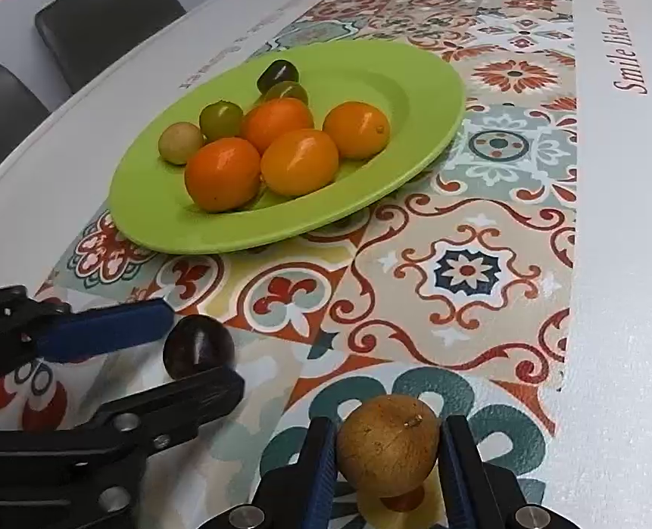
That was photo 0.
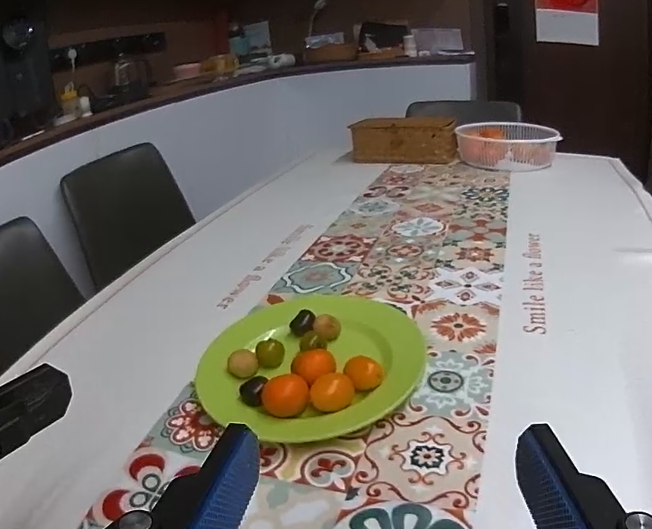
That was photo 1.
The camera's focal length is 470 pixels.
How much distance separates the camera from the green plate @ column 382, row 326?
The green plate @ column 382, row 326 sits about 18.7in away.
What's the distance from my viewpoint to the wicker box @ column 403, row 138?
The camera is 44.1in from the wicker box @ column 403, row 138.
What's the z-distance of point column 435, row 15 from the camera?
Looks like 79.1in.
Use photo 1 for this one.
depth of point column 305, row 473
13.1in from the camera.
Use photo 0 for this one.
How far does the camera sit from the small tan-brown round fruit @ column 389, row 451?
Maybe 4.1in.
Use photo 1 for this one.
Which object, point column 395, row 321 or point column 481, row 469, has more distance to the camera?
My answer is point column 395, row 321.
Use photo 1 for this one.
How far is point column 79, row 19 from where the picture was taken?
The depth is 57.7in.
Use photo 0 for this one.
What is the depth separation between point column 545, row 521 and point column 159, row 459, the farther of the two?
by 3.7in
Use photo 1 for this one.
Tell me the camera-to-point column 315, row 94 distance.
I'd estimate 83.8in.
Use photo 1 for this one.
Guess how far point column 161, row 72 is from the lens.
The depth is 76.4in.
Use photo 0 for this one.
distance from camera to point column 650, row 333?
Looks like 5.5in.
